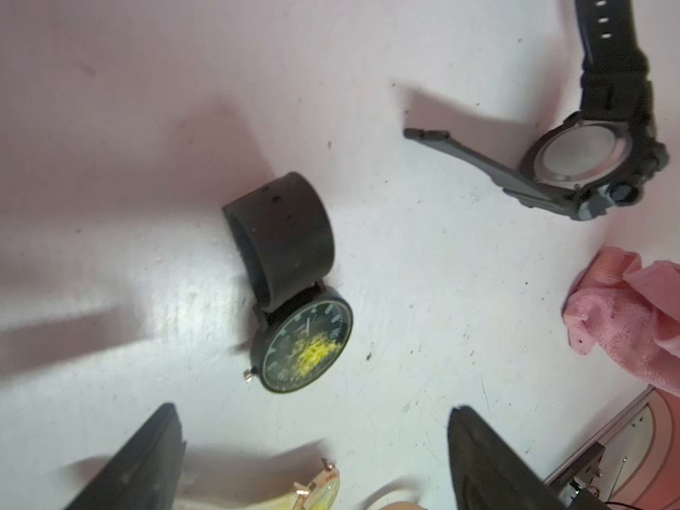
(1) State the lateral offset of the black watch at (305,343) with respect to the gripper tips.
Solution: Measured sideways from the fingers, the position of the black watch at (305,343) is 0.002m to the left.
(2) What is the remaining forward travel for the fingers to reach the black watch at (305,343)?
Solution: Depth-wise, along the approach, the black watch at (305,343) lies in front of the fingers by 0.035m.
